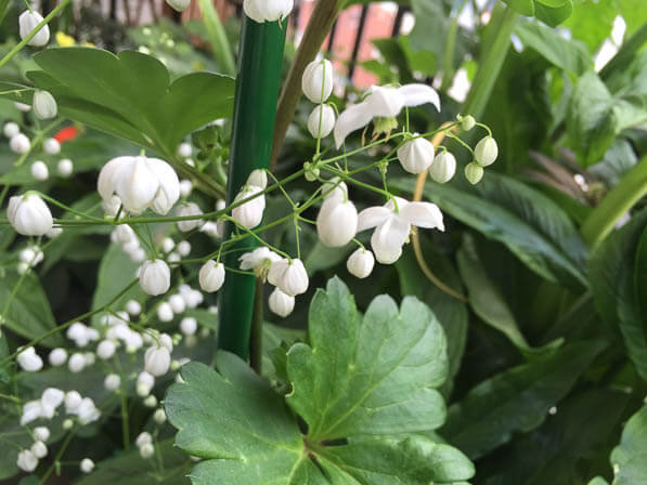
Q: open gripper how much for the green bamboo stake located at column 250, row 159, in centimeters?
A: About 0.9 centimeters across.
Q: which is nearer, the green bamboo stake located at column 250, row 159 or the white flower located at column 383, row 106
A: The white flower is nearer the lens.
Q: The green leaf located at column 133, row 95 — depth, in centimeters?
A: Roughly 22.4 centimeters.
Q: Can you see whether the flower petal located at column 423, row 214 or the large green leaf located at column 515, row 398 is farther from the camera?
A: The more distant is the large green leaf.
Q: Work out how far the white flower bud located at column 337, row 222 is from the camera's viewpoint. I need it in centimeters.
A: Looks like 18.3 centimeters.
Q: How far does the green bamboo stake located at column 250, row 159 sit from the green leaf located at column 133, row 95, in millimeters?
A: Best guess: 33 millimeters.
